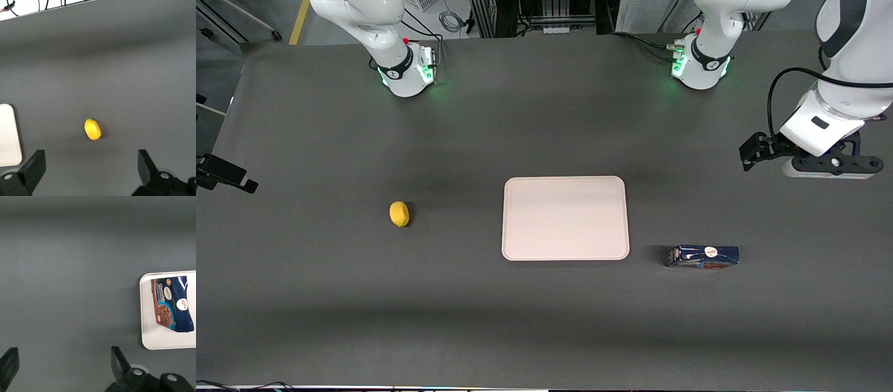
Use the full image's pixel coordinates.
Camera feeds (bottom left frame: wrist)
1. In the wrist camera, up or down from the end effector centerline, how far is the box located at (173, 303)?
up: 0.2 inches
2. left or right of the gripper, the box located at (173, 303)?
right
3. Which way should the end effector shift to line up with the pale tray located at (147, 330), left or right?
right
